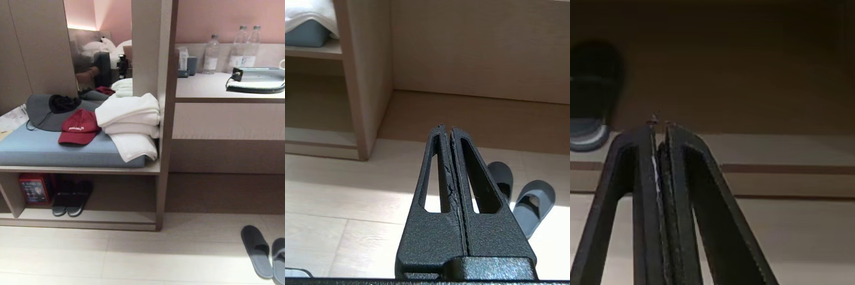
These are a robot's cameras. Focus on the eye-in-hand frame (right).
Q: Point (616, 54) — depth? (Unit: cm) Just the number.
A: 112.9
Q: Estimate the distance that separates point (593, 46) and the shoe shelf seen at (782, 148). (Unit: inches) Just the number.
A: 15.6
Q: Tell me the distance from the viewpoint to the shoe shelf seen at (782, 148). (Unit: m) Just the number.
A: 1.018
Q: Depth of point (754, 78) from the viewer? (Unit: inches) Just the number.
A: 45.3
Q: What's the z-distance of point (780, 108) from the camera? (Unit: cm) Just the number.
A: 109.1
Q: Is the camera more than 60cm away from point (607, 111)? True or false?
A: True
